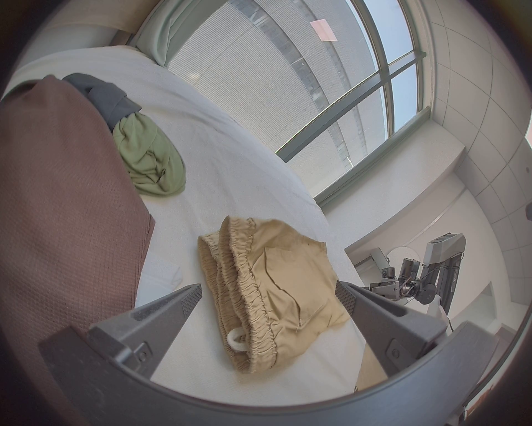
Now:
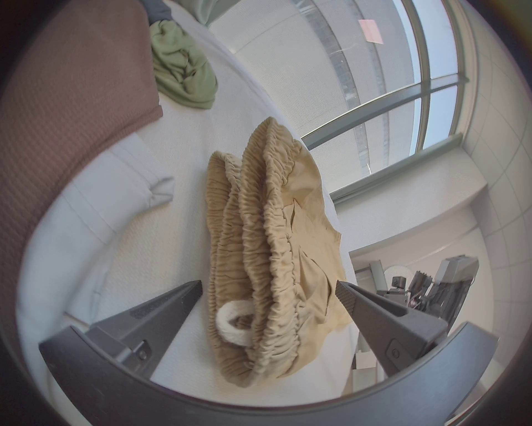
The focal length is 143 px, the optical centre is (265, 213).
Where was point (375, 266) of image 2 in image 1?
[376, 254]
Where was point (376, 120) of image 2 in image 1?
[346, 115]
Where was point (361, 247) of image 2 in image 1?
[356, 240]
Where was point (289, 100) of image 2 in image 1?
[260, 117]
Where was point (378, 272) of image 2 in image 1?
[380, 259]
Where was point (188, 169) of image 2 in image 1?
[184, 253]
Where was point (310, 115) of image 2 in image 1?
[282, 126]
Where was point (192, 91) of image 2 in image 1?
[167, 189]
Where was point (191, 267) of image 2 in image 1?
[202, 312]
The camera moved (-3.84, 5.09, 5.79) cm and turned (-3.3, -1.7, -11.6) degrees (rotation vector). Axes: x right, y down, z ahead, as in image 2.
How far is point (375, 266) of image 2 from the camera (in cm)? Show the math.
Match in image 1: (376, 254)
Lens distortion: too large to triangulate
Depth by eye ~ 179.5 cm
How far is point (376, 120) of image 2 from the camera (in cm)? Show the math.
Match in image 1: (346, 115)
Lens distortion: too large to triangulate
Depth by eye ~ 109.0 cm
